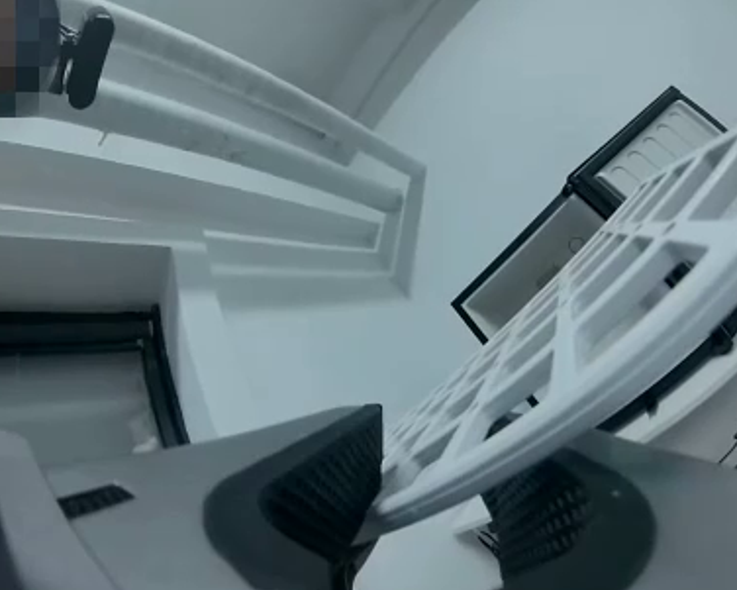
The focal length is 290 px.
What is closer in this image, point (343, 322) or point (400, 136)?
point (343, 322)

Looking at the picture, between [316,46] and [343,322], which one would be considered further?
[316,46]

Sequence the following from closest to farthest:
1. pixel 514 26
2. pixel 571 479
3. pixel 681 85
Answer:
pixel 571 479, pixel 681 85, pixel 514 26

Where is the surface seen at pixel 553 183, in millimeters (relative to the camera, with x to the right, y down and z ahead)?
(710, -435, 949)

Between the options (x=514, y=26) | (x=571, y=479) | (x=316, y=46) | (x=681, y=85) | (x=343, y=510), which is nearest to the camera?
(x=571, y=479)

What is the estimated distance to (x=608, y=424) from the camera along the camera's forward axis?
1.563 ft

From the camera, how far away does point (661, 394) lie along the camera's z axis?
1.310ft

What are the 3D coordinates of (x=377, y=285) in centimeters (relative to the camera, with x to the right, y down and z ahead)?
(4.1, -4.7, 143.4)

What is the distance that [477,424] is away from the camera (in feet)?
0.279

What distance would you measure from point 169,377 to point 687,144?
1456mm

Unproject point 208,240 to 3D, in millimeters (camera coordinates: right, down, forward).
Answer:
(-583, -187, 1032)

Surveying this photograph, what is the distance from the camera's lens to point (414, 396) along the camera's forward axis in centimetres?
104.3

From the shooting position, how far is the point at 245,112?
144.3 cm

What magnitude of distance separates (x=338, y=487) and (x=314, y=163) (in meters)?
1.168

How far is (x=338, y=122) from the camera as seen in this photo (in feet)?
3.260

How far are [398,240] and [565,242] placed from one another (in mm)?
928

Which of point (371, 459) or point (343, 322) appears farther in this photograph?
point (343, 322)

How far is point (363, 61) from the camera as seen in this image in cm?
170.8

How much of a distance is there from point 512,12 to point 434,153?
2.911 ft

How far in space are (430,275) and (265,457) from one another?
4.428 feet

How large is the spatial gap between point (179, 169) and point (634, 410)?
1.434 meters

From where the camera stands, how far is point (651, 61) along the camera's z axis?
0.601 metres

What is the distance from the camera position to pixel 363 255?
1.559m
